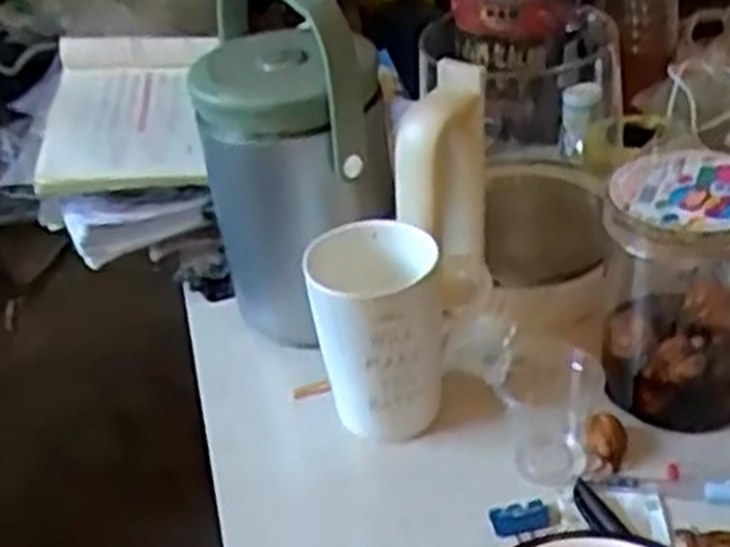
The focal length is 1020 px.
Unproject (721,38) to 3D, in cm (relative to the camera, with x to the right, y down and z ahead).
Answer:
(33.6, -22.2, 95.7)

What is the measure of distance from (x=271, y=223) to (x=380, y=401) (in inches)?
7.13

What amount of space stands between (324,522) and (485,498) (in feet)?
0.320

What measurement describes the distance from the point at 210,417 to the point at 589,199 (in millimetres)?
321

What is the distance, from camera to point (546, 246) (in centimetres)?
73.0

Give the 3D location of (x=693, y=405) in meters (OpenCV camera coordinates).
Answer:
(0.205, 0.083, 0.635)

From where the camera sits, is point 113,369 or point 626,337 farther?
point 113,369

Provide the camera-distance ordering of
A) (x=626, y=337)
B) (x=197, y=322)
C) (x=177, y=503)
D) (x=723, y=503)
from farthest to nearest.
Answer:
(x=177, y=503) → (x=197, y=322) → (x=626, y=337) → (x=723, y=503)

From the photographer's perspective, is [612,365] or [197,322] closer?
[612,365]

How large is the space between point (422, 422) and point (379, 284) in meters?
0.112

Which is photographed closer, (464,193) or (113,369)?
(464,193)

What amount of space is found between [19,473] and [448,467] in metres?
0.891

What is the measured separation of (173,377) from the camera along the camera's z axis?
1485 millimetres

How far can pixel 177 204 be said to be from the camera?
86.2 cm

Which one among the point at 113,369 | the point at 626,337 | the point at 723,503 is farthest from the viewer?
the point at 113,369

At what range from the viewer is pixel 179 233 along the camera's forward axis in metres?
0.894

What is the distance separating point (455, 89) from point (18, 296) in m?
1.139

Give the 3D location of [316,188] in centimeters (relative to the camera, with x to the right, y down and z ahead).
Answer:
(-3.4, -5.9, 71.0)

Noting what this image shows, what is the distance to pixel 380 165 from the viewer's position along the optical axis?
26.05 inches

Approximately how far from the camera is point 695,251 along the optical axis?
1.838 feet

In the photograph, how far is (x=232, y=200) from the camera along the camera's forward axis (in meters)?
0.760

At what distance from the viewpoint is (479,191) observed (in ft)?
2.211

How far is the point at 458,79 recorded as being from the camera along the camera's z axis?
2.132 feet
